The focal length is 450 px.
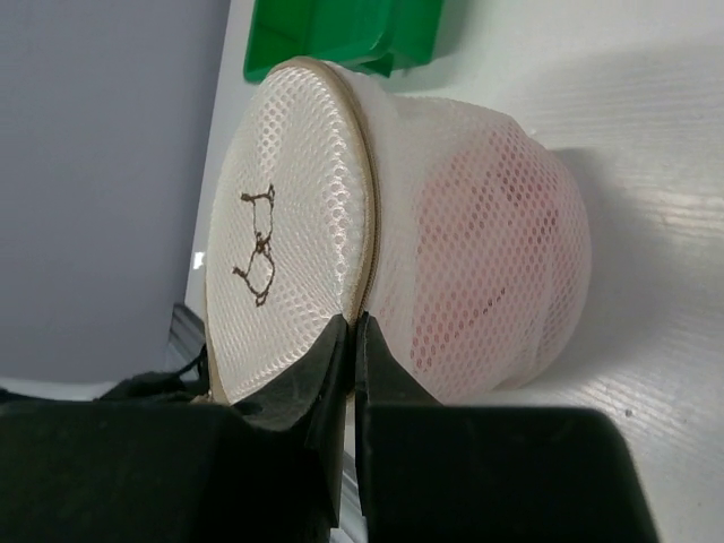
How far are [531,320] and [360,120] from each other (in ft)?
0.370

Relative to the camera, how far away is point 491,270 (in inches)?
6.91

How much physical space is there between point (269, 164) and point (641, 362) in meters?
0.204

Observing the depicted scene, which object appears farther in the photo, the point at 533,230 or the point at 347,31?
the point at 347,31

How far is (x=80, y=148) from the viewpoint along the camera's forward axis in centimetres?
66.7

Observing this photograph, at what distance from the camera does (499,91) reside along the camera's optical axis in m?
0.299

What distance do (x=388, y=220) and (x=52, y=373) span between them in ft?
2.556

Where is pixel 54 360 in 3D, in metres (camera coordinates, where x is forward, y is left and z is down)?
(0.699, 0.502, 0.145)

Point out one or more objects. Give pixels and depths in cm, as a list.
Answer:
- bra (485, 260): 17.4 cm

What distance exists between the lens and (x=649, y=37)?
22.9 centimetres

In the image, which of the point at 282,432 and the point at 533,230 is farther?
the point at 533,230

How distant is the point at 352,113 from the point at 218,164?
23.70 inches

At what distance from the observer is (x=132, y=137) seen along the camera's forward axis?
2.315 ft

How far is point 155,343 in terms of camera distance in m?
0.791

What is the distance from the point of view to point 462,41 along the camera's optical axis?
32.8 cm

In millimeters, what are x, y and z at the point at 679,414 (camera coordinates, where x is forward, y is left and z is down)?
(207, -145, 69)

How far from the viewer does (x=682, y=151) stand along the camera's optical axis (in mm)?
214

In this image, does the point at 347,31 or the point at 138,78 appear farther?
the point at 138,78
